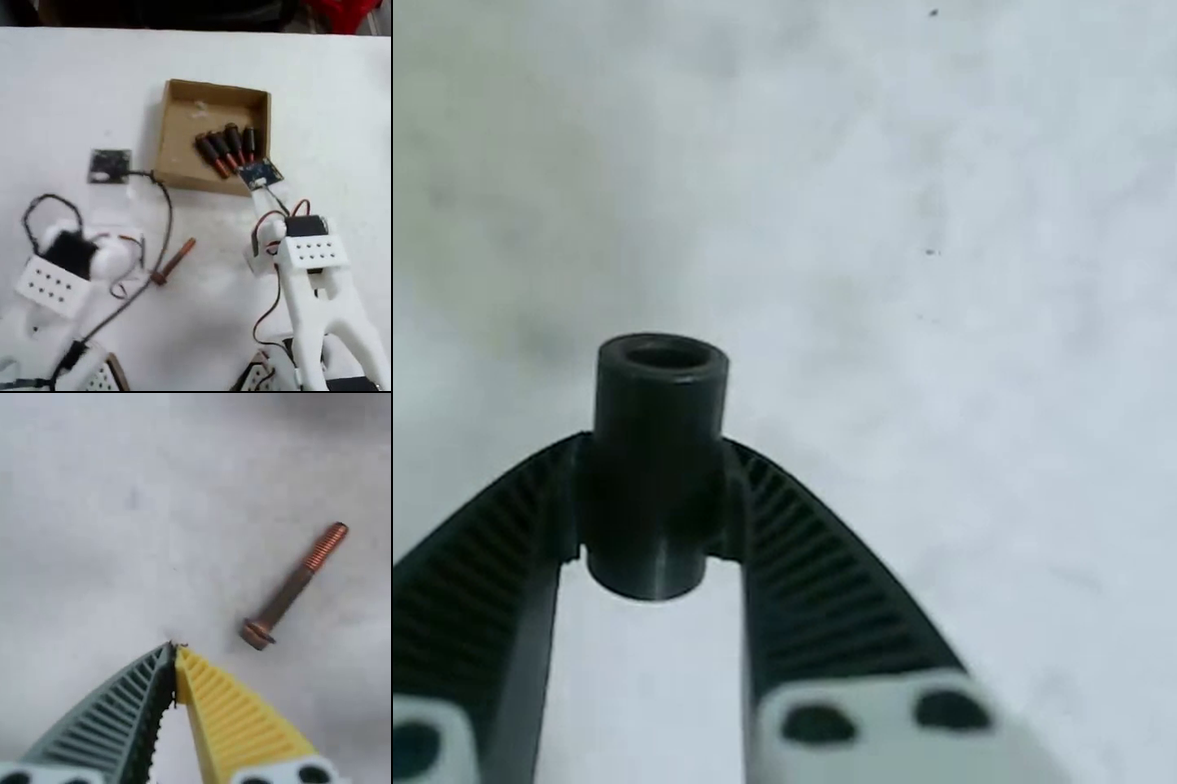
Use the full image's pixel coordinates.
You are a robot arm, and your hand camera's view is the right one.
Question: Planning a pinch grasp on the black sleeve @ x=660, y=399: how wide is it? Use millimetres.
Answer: 21 millimetres

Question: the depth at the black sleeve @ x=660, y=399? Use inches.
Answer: 4.4 inches

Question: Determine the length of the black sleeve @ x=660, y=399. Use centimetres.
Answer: 4.1 centimetres

